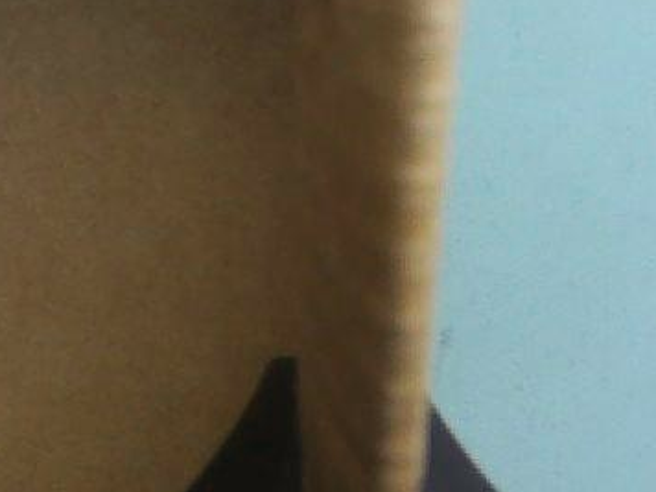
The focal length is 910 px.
Seen from the camera, the point at <120, 2> lies further off than the point at <269, 408> by about five centimetres.
The estimated distance from the point at <24, 140> to the point at <198, 52> is three centimetres.
The point at <269, 408> lies at a distance from the point at <616, 395> of about forty-two centimetres.
The range from the camera to the point at <198, 52> is fifteen centimetres.
Given the point at <616, 395> and the point at <24, 140>, the farther one from the lens is the point at <616, 395>.
